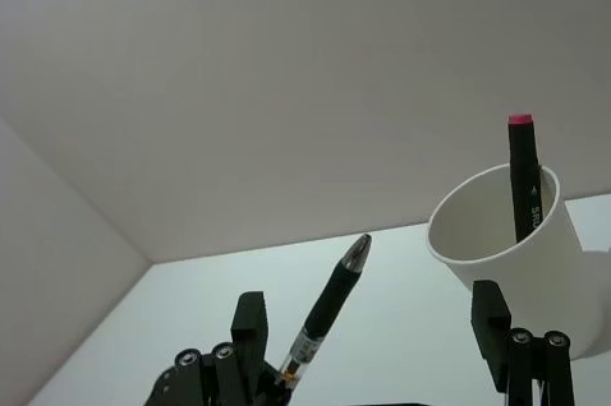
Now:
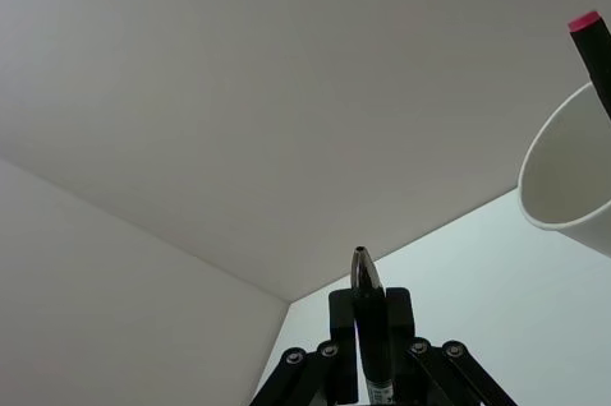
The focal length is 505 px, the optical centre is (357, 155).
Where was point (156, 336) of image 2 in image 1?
[5, 252]
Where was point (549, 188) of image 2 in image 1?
[449, 232]
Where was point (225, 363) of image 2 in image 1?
[68, 301]
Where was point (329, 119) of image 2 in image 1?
[274, 109]
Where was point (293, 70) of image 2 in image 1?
[262, 56]
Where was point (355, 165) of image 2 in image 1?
[279, 157]
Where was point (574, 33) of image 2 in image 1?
[511, 125]
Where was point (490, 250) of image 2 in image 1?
[369, 270]
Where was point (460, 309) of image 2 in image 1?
hidden
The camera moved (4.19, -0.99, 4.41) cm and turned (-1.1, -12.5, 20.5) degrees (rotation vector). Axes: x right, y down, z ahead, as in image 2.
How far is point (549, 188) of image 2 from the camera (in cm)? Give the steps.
Match in image 1: (449, 232)
Lens distortion: small
Corrected for the turn = (449, 232) rotated by (1.1, 12.5, -20.5) degrees = (588, 167)
Shift in x = 588 − 549 = 39 px
Pixels from centre = 588 − 357 = 231 px
Depth = (focal length × move right − pixels from centre × move ahead) ÷ shift = (505 × 4.19 − 231 × 4.41) ÷ 39 = (2115.95 − 1018.71) ÷ 39 = 1097.24 ÷ 39 = 28.1 cm
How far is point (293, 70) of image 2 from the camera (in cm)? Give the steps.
Match in image 1: (262, 56)
Lens distortion: small
Corrected for the turn = (262, 56) rotated by (1.1, 12.5, -20.5) degrees = (341, 68)
Shift in x = 341 − 293 = 48 px
Pixels from centre = 341 − 357 = -16 px
Depth = (focal length × move right − pixels from centre × move ahead) ÷ shift = (505 × 4.19 − (-16) × 4.41) ÷ 48 = (2115.95 − (-70.56)) ÷ 48 = 2186.51 ÷ 48 = 45.6 cm
